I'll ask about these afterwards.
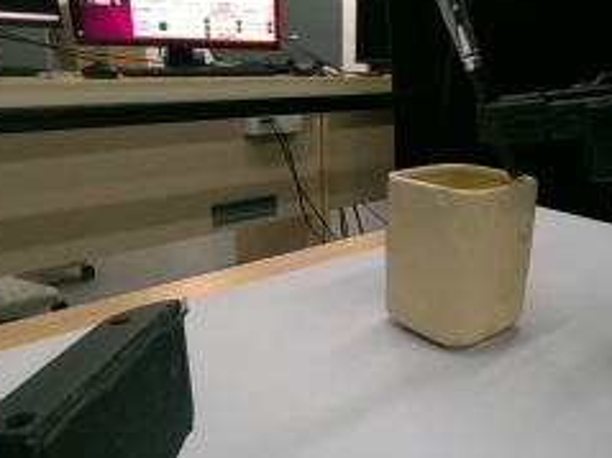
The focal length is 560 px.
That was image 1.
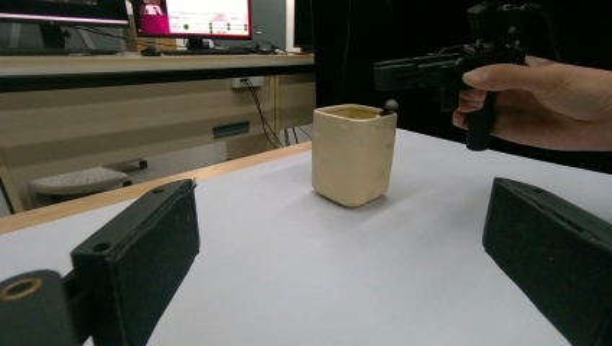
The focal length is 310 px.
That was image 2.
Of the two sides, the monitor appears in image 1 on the left.
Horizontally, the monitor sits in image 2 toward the left.
